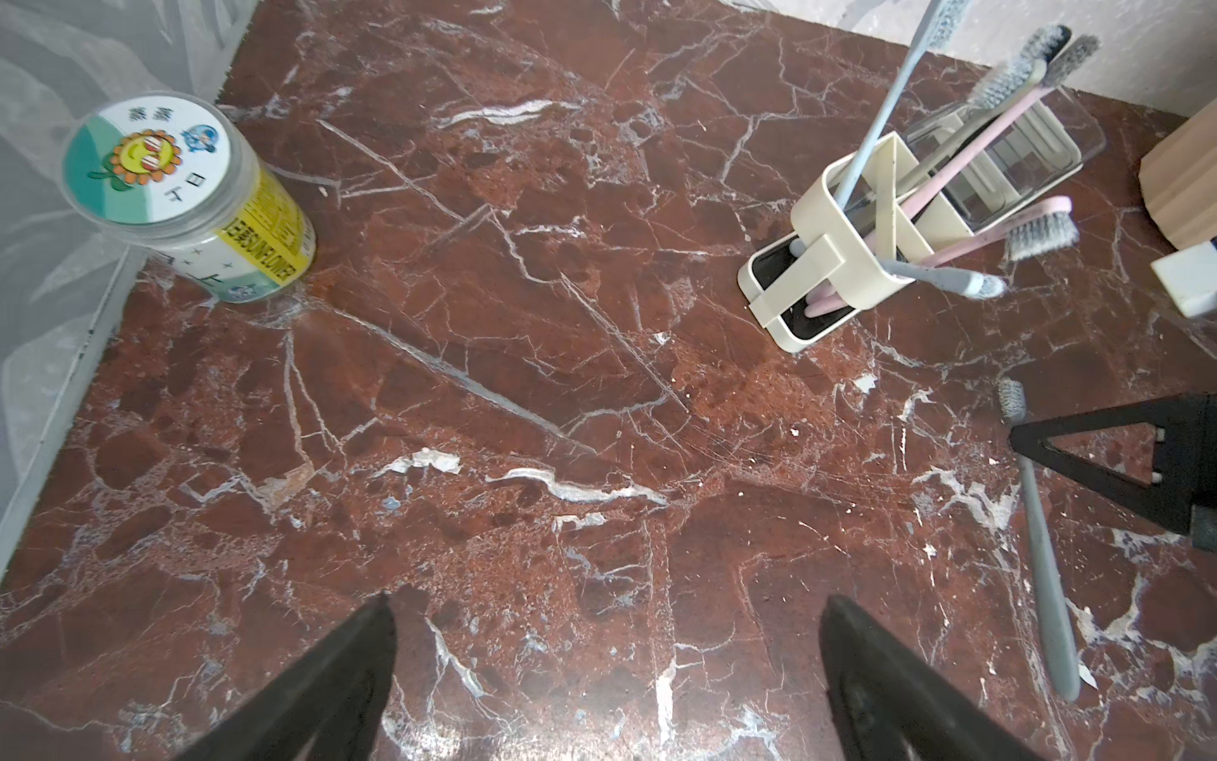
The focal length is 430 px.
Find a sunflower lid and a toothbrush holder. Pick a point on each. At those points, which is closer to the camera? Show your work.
Sunflower lid: at (149, 151), depth ~ 22.6 cm
Toothbrush holder: at (838, 262), depth ~ 25.7 cm
Comparison: 22.6 < 25.7
Closer to the camera: sunflower lid
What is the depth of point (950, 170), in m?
0.242
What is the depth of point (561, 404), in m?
0.311
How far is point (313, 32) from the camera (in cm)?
36.2
